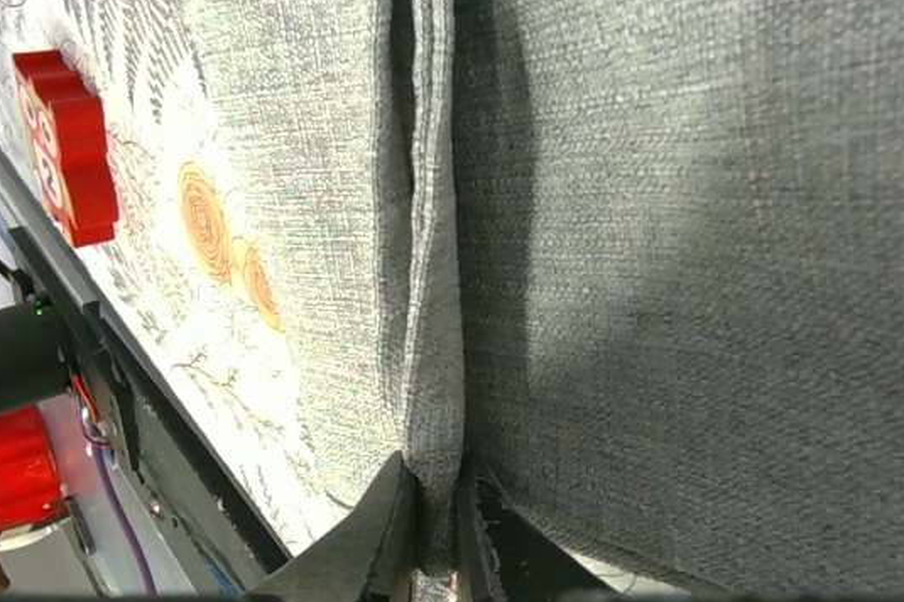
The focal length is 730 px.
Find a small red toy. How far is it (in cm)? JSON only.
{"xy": [63, 115], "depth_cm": 27.4}
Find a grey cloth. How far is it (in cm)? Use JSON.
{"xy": [800, 161], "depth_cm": 8.3}
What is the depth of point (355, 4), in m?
0.125
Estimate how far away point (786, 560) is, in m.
0.103
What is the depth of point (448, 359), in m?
0.131
